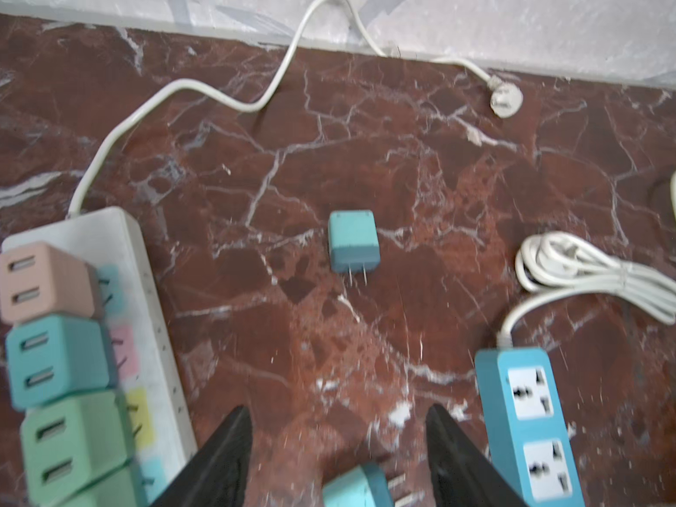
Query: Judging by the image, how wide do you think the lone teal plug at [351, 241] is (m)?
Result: 0.043
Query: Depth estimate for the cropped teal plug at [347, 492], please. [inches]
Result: 7.8
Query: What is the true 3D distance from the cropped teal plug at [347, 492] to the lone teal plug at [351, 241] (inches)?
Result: 6.7
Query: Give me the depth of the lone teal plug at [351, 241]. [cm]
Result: 25.1
